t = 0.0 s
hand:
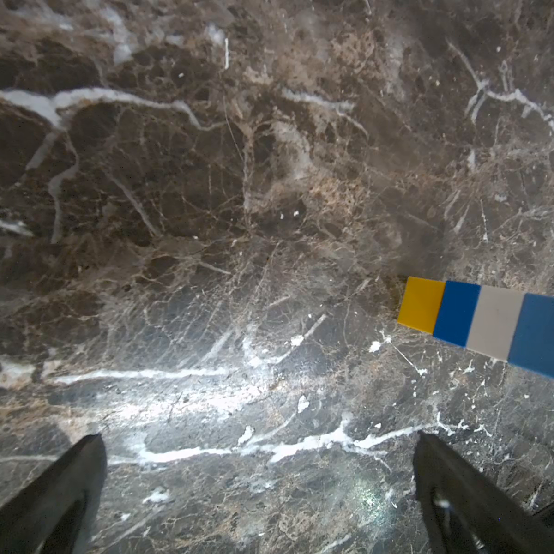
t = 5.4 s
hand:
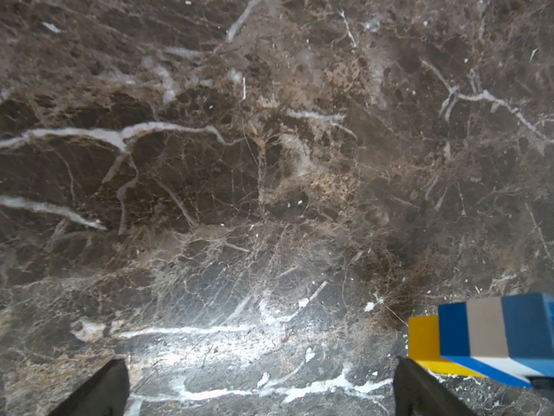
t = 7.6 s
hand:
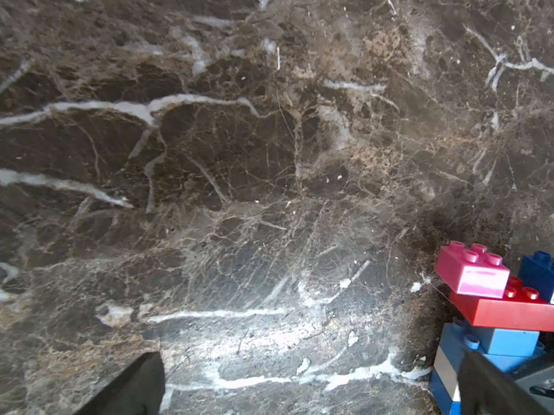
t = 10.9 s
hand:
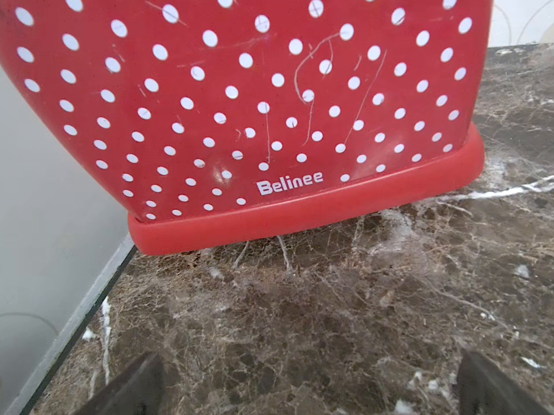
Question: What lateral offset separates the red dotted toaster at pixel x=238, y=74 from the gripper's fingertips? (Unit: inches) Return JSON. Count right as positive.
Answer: {"right_in": -1.3}

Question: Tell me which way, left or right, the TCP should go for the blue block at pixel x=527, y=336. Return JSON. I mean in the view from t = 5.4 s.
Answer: {"estimate": "right"}

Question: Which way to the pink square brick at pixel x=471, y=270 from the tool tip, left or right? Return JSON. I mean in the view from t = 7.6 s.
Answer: {"estimate": "right"}

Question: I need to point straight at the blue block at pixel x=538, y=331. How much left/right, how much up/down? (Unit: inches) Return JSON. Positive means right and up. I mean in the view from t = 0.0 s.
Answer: {"right_in": 4.9, "up_in": 0.3}

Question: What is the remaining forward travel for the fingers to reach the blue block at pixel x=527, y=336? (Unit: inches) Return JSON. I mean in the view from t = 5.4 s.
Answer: {"estimate_in": 1.4}

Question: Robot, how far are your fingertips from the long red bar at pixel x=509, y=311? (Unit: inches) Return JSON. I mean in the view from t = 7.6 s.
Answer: {"estimate_in": 6.3}

